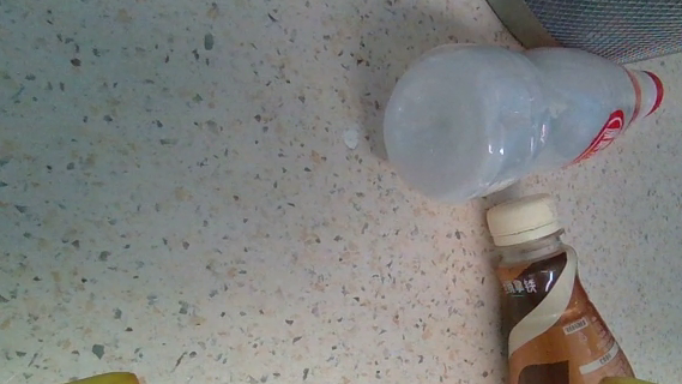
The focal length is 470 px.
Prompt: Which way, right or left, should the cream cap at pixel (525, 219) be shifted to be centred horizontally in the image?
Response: left

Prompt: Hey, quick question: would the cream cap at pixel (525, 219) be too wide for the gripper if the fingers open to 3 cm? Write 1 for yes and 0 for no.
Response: 0

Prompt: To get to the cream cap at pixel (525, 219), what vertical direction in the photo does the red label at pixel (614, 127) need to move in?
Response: down

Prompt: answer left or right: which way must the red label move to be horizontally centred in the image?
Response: left

